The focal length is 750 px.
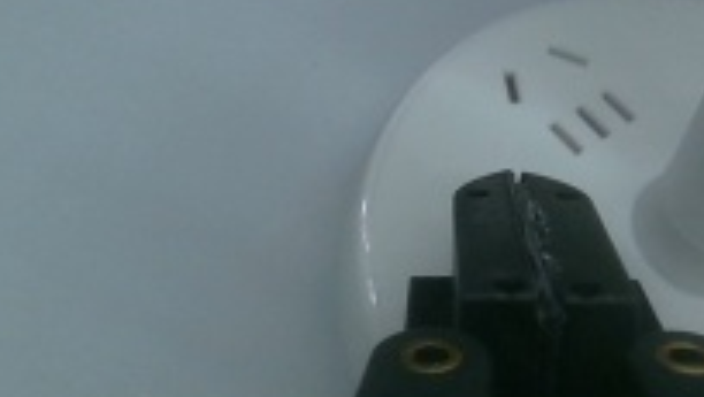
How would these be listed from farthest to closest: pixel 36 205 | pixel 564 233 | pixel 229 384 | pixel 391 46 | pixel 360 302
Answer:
pixel 391 46
pixel 36 205
pixel 229 384
pixel 360 302
pixel 564 233

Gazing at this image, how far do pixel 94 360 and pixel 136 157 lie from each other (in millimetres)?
45

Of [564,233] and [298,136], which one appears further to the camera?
[298,136]

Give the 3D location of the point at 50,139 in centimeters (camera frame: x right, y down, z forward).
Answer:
(-6.4, -1.3, 17.0)

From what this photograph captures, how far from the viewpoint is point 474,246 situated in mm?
85

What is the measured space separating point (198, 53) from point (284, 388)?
8.5 centimetres

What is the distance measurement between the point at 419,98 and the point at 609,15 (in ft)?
0.144

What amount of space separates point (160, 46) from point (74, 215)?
0.156ft

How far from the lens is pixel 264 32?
7.27 inches

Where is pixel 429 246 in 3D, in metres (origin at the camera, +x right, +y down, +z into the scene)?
(0.013, 0.008, 0.119)

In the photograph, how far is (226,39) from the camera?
0.184m

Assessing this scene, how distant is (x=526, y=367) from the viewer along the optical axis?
74 mm

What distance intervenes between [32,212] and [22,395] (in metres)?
0.039

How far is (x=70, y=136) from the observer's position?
0.558 ft

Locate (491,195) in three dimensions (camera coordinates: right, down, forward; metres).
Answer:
(0.019, 0.000, 0.101)

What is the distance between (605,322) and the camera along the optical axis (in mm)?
72

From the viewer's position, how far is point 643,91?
0.133 m

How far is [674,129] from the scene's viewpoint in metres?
0.128

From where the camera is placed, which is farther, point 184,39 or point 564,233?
point 184,39

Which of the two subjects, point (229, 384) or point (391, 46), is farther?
point (391, 46)

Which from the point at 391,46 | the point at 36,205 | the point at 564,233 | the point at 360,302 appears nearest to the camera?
the point at 564,233

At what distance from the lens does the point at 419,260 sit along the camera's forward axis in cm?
11.7

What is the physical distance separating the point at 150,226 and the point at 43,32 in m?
0.063
